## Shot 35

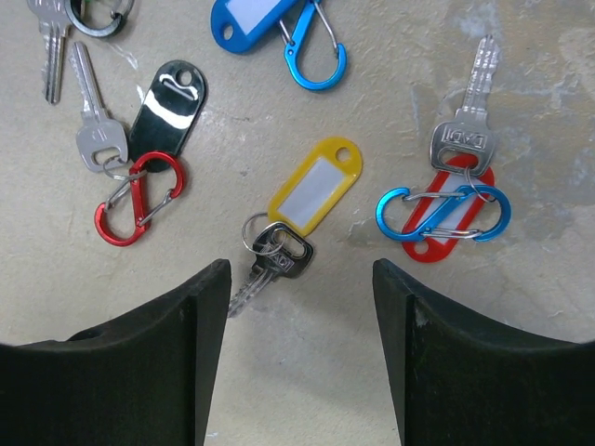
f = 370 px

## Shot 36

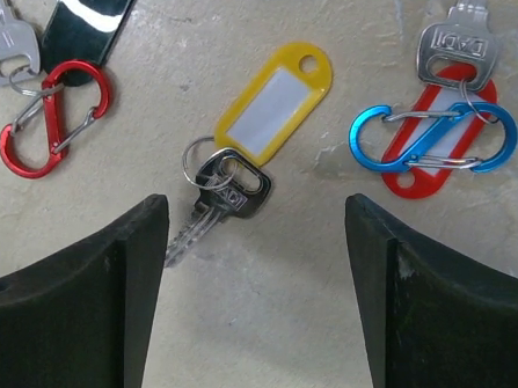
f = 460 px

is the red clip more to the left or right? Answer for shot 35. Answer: Left
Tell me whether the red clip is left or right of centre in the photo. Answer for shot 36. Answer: Left
